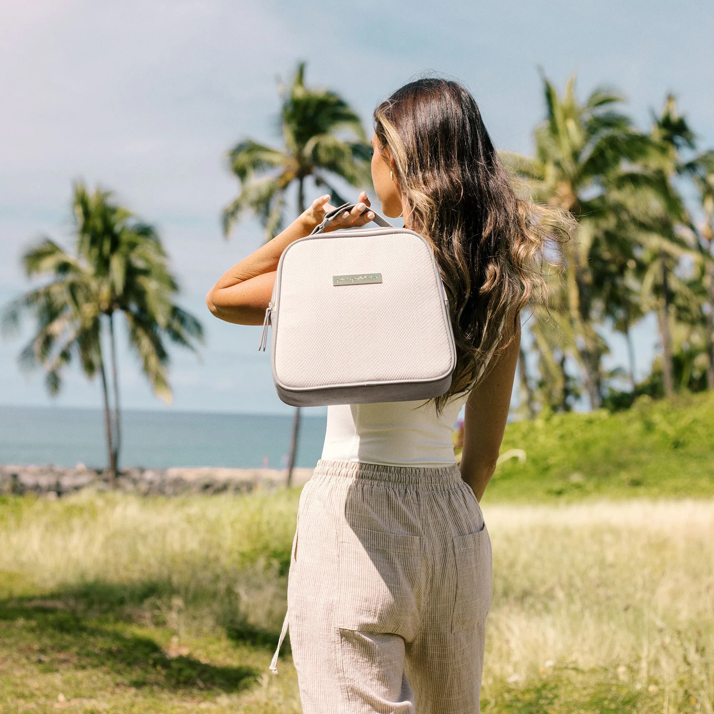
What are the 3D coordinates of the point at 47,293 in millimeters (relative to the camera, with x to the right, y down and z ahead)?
(-9810, -1996, 23031)

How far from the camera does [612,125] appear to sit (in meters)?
22.1

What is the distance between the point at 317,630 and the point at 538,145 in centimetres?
2398

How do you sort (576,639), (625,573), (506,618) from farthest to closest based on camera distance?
(625,573) → (506,618) → (576,639)

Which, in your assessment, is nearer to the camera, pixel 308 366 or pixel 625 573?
pixel 308 366

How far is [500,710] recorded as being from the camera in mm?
3354

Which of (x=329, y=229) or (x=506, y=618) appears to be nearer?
(x=329, y=229)

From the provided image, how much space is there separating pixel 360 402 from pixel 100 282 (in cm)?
2408

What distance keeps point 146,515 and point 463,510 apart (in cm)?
850

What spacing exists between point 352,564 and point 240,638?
4326 mm

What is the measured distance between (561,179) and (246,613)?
65.2 ft

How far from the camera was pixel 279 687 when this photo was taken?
413cm

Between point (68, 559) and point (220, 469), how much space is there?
42454mm

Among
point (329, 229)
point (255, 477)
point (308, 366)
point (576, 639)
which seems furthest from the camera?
point (255, 477)

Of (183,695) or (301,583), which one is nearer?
(301,583)

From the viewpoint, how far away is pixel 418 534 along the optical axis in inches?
56.6

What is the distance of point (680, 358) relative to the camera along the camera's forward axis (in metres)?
32.1

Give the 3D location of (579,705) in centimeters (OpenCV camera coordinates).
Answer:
(98, 153, 319)

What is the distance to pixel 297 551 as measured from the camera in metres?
1.47

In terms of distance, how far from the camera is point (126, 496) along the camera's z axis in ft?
38.9

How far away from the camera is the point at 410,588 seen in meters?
1.42

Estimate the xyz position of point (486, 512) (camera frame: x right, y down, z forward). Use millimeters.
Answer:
(1959, 2359, 11008)

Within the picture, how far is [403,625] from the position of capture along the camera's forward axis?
143cm
